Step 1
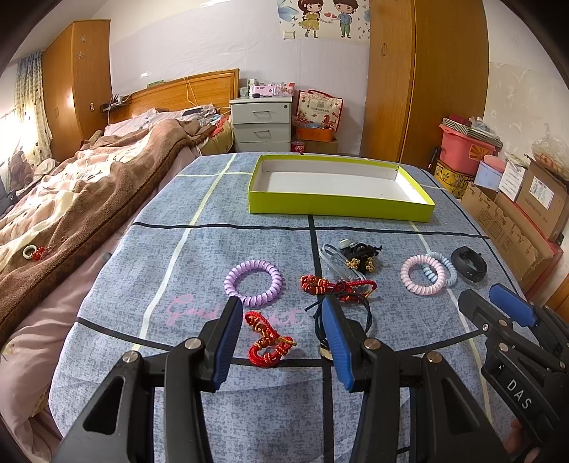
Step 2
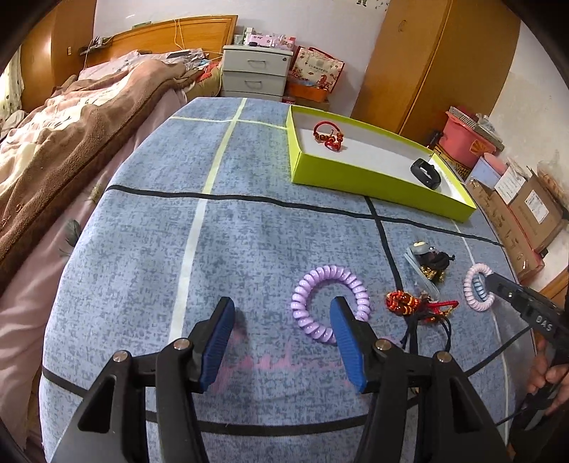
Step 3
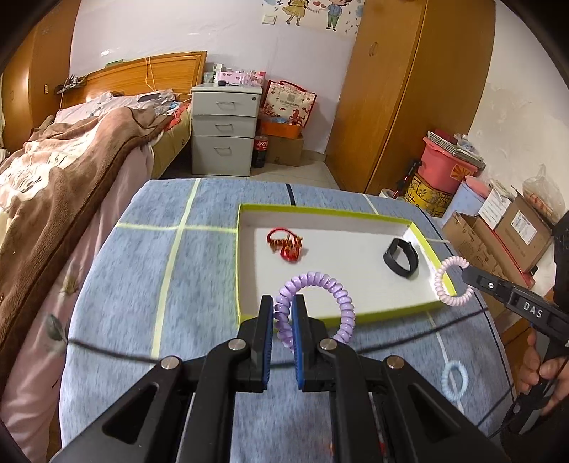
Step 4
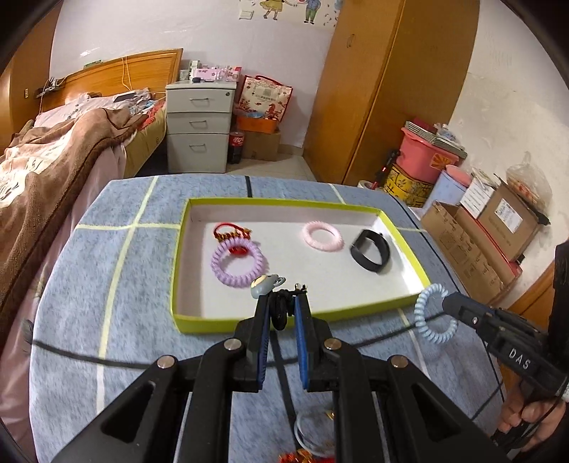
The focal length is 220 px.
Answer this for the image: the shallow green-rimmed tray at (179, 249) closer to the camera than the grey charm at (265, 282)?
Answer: nope
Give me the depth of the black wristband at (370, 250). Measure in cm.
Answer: 28.3 centimeters
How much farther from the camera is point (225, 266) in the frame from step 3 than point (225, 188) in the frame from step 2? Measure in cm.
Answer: 5.3 centimeters
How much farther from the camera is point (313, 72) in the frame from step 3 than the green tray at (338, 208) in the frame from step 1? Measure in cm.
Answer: 96.1 centimeters
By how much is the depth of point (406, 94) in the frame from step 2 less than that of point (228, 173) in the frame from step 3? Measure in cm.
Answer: 53.9 centimeters
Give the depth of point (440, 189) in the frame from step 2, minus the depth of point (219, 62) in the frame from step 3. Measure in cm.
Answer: -83.8 centimeters
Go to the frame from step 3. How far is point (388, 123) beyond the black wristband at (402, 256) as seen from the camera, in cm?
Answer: 53.5 centimeters
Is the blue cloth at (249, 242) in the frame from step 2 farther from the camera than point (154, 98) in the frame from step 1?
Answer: nope
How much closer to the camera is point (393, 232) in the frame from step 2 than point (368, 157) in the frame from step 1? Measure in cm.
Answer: 130.5 centimeters
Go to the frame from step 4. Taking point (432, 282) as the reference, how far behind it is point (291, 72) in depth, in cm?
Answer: 97.9 centimeters
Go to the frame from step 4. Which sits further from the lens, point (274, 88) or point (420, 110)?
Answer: point (274, 88)
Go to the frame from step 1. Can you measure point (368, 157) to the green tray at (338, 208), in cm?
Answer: 149.3 centimeters
